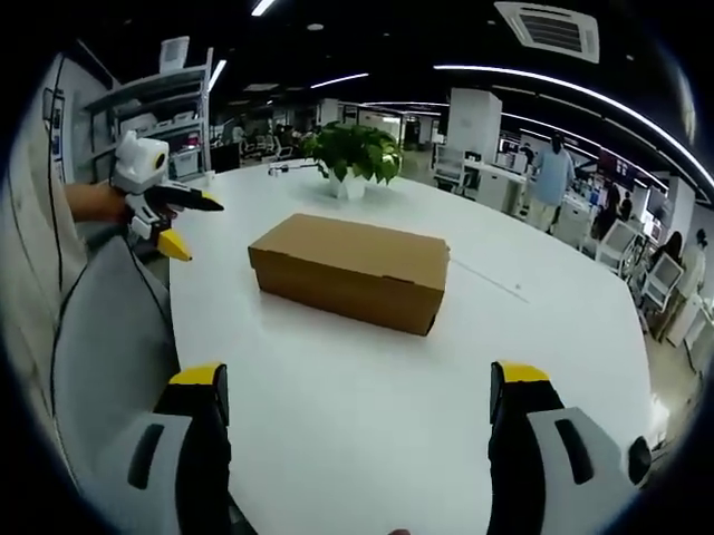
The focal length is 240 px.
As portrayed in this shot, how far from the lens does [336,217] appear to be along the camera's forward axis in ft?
2.290

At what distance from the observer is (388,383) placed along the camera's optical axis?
10.24 inches

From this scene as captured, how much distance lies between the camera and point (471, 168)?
3.017 m

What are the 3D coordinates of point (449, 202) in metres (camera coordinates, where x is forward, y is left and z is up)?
(0.933, -0.389, 0.264)

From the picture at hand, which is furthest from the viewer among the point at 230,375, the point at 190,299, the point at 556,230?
the point at 556,230

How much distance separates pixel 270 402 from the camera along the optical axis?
22.5 centimetres

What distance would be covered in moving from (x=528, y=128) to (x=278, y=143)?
6.650 m

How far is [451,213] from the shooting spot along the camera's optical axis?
812mm

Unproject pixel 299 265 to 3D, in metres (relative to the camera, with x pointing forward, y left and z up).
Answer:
(0.330, 0.084, -0.003)

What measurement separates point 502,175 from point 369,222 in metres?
2.803

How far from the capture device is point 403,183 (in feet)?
3.778

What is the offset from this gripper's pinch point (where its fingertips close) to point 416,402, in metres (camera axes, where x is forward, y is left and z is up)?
(0.109, -0.058, -0.109)

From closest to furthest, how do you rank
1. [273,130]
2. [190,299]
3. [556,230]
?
[190,299] → [556,230] → [273,130]

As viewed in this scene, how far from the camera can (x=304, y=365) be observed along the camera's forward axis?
27.7 centimetres

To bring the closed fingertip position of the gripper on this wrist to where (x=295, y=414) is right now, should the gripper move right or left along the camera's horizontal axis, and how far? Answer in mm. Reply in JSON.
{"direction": "left", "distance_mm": 82}

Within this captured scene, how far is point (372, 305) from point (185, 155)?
244.5 cm

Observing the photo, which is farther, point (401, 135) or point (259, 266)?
point (401, 135)

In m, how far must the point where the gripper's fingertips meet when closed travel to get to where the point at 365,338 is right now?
0.201

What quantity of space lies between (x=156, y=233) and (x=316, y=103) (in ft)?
23.901

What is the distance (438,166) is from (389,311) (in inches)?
133.63

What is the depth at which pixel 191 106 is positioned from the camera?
2387 mm

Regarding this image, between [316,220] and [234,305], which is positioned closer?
[234,305]

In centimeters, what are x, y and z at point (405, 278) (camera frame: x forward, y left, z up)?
(29.4, -6.0, -1.8)

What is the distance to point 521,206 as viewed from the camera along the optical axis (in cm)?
242.3

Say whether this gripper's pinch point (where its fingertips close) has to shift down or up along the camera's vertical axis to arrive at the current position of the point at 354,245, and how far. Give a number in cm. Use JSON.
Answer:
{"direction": "up", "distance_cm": 8.3}

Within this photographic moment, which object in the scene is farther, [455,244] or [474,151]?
[474,151]

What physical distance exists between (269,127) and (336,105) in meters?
2.060
